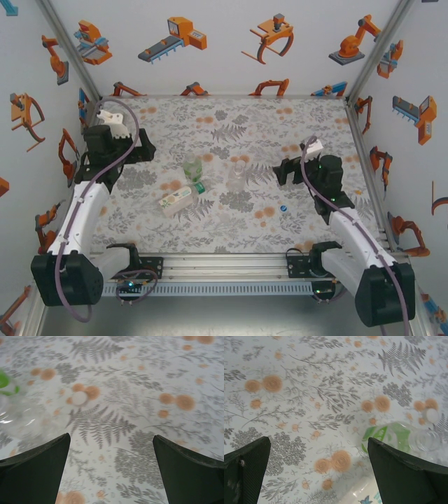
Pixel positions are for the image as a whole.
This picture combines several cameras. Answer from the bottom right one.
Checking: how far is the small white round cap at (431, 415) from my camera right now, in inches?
15.7
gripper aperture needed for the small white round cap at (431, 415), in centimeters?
3.7
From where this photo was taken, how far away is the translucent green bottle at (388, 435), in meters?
0.263
